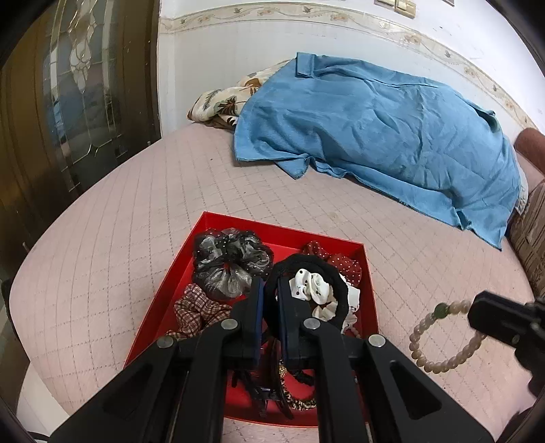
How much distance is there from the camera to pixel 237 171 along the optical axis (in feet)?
1.509

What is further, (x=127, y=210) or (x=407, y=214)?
(x=407, y=214)

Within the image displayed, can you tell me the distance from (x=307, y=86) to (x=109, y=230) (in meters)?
0.673

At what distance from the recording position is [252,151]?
503 mm

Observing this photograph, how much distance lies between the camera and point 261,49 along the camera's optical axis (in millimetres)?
631

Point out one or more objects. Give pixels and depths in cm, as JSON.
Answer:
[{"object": "white scrunchie", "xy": [312, 288], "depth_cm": 20.9}, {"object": "red dotted scrunchie", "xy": [344, 264], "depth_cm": 24.8}, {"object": "red tray", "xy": [164, 296], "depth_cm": 19.7}]

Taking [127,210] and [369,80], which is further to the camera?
[369,80]

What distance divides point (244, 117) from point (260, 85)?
0.578ft

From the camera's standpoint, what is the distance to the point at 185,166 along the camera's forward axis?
45.7cm

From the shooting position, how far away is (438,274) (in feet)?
0.966

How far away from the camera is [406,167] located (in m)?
0.451

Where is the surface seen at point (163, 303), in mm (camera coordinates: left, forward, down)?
(116, 195, 81)

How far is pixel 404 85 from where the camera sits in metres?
0.499

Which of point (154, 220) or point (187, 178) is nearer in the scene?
point (154, 220)

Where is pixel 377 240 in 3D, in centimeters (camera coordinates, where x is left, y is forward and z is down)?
(-19.3, 34.5, 2.1)

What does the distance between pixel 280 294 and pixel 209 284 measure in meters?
0.127

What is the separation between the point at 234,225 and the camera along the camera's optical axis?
11.48 inches

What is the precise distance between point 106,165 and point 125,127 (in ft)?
0.641
